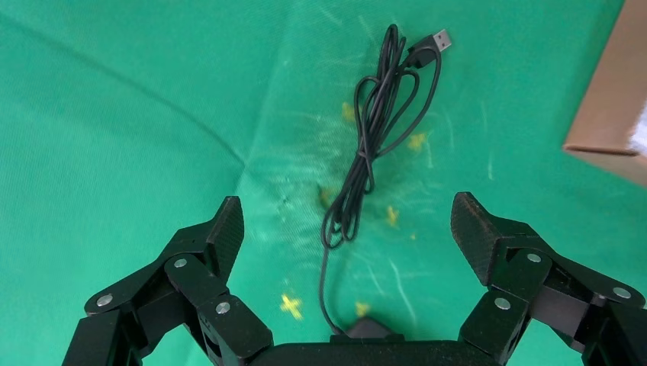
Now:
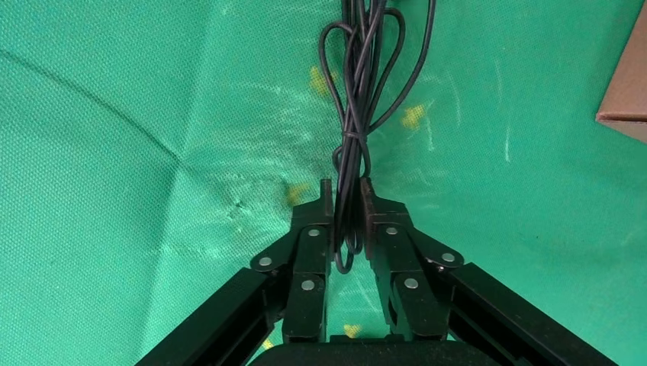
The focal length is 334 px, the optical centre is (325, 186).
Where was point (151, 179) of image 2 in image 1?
[224, 178]
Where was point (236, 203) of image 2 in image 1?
[283, 199]
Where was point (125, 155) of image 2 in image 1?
[209, 160]
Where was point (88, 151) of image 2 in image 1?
[185, 155]
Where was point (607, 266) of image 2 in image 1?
hidden
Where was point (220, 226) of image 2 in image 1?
[270, 216]
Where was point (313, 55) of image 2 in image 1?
[345, 94]
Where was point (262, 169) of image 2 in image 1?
[303, 175]
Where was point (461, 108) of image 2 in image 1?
[454, 136]
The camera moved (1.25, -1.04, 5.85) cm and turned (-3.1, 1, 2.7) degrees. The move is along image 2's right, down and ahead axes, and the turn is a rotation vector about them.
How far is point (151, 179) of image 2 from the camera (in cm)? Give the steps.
Same point in image 1: (224, 178)
Lens distortion: small
With the camera's turn undone = (224, 178) rotated by (3.1, -1, -2.7) degrees = (217, 165)
Parallax in x = 217 - 151 = 66 px
Pixels from centre = 217 - 325 = -108 px
Depth = (focal length × move right - pixels from centre × move ahead) / parallax = (334 × 1.25 - (-108) × 5.85) / 66 = (417.5 - (-631.8)) / 66 = 1049.3 / 66 = 15.9 cm
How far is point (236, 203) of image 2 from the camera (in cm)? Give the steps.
Same point in image 1: (283, 199)
Lens distortion: small
With the camera's turn undone = (283, 199) rotated by (3.1, -1, -2.7) degrees = (277, 183)
Parallax in x = 277 - 236 = 41 px
Pixels from centre = 277 - 325 = -48 px
Depth = (focal length × move right - pixels from centre × move ahead) / parallax = (334 × 1.25 - (-48) × 5.85) / 41 = (417.5 - (-280.8)) / 41 = 698.3 / 41 = 17.0 cm
